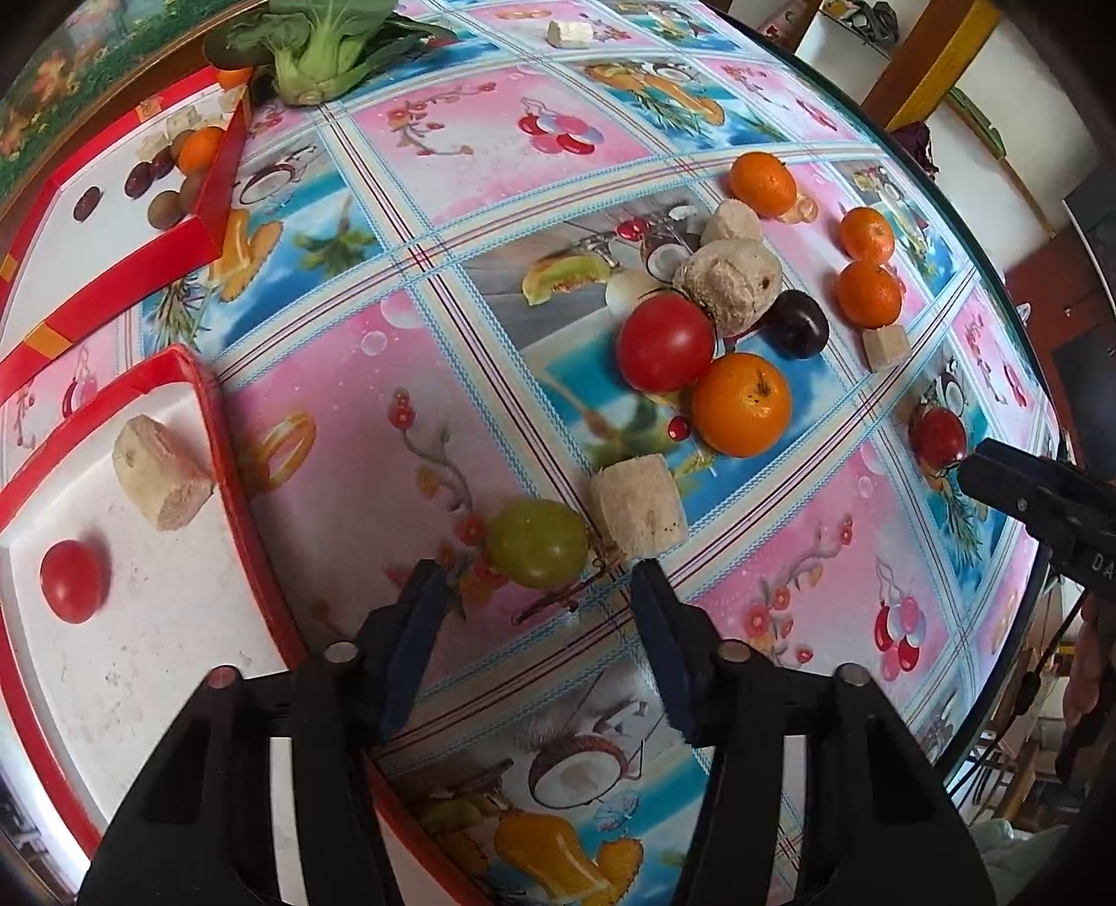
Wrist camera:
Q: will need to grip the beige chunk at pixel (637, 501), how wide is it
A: Around 24 mm.
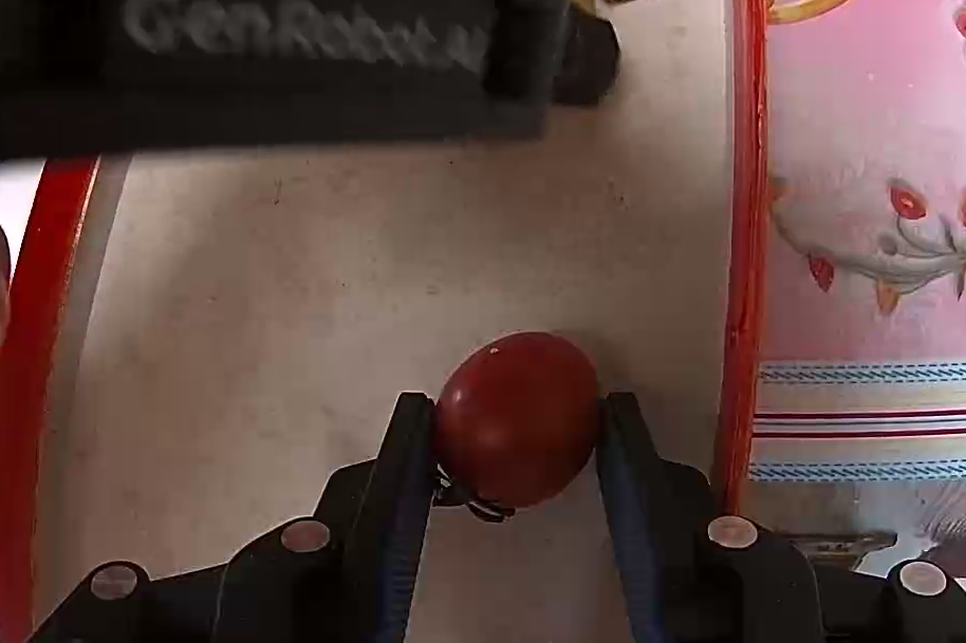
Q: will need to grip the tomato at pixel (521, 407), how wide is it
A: Around 32 mm.
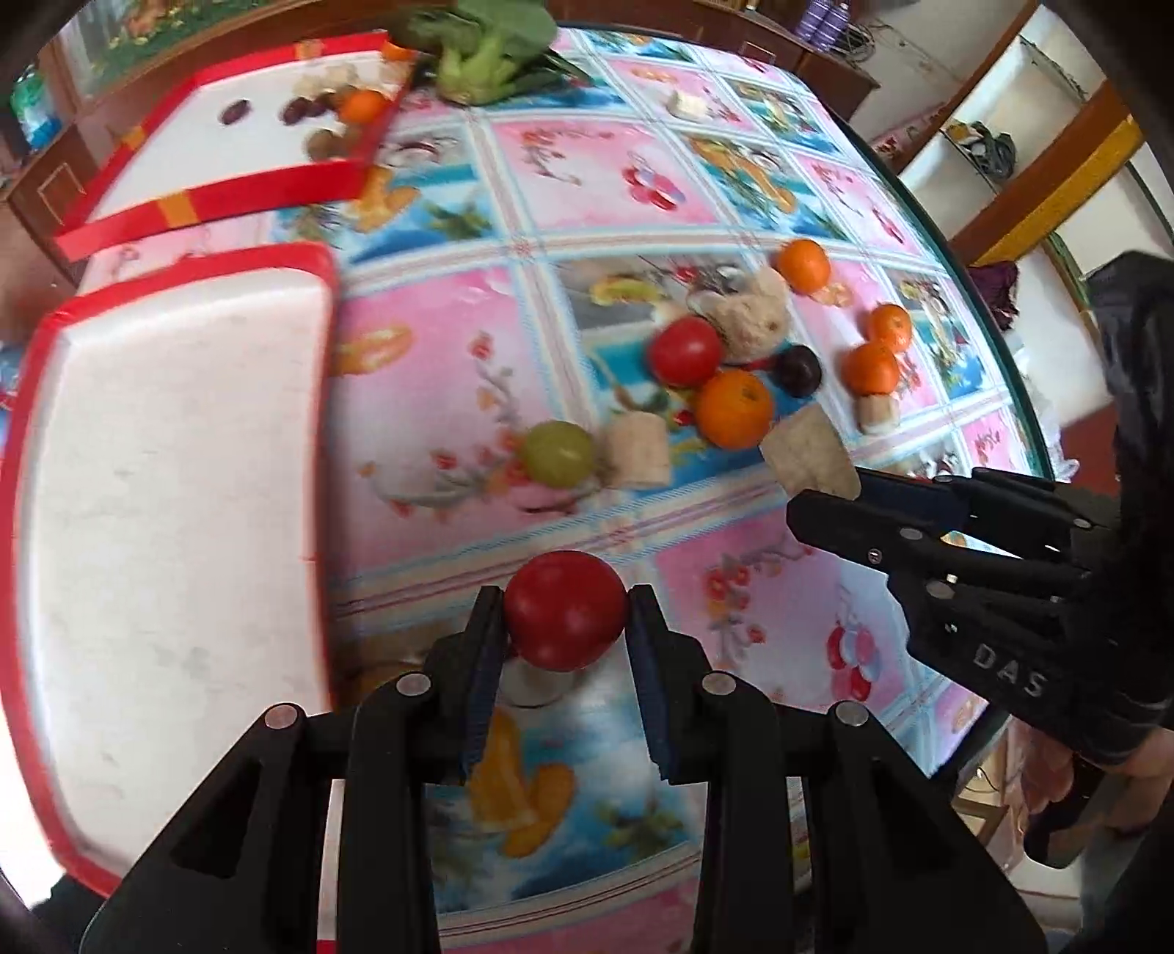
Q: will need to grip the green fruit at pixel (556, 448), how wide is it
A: Around 27 mm.
